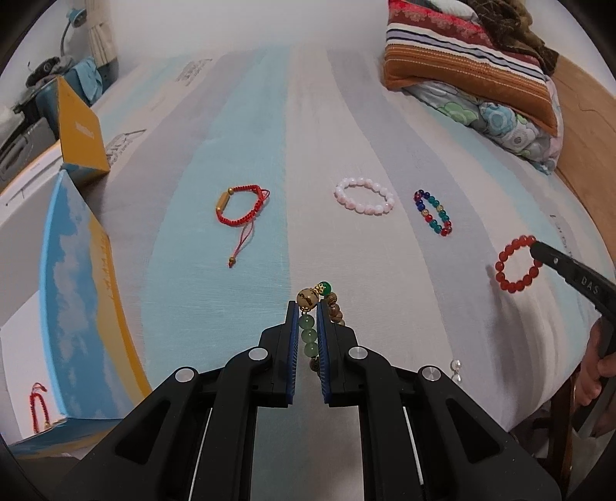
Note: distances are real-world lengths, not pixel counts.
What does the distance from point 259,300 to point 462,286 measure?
226 millimetres

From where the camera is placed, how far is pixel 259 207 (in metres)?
0.249

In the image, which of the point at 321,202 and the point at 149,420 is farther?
the point at 321,202

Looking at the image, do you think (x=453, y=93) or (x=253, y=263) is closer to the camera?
(x=253, y=263)

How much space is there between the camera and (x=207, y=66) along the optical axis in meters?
0.633

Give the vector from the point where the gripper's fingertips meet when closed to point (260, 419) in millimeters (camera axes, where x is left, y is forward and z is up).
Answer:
(36, 21, -97)

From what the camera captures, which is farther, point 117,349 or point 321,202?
point 321,202

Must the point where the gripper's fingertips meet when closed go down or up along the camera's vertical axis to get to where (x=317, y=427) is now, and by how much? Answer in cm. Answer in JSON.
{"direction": "down", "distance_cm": 10.4}

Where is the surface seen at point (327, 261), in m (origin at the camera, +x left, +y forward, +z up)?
(-0.020, 0.234, -0.008)

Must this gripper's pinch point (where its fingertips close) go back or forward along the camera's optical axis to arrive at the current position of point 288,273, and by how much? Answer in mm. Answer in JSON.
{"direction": "forward", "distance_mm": 92}

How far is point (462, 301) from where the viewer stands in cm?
22.2

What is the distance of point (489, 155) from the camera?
47.4 cm

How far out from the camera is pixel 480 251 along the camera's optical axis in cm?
26.6

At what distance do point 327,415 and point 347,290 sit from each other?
0.377 feet

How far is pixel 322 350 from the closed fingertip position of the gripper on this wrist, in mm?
48

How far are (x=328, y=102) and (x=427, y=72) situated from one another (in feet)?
1.324

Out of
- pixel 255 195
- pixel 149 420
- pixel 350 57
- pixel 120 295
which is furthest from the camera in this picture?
pixel 350 57

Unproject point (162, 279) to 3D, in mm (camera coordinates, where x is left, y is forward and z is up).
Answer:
(145, 206, -26)

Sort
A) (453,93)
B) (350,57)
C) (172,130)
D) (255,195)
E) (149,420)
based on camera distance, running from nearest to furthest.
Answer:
(149,420) < (255,195) < (172,130) < (453,93) < (350,57)

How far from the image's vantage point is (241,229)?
244 mm

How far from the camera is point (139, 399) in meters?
0.121

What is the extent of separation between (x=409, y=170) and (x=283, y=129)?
0.759ft

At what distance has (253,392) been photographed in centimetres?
6.2

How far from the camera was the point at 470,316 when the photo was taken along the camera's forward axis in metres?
0.212

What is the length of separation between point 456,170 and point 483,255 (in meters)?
0.207

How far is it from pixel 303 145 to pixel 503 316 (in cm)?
38.7

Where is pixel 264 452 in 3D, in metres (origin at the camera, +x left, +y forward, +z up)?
(0.033, 0.136, -0.157)
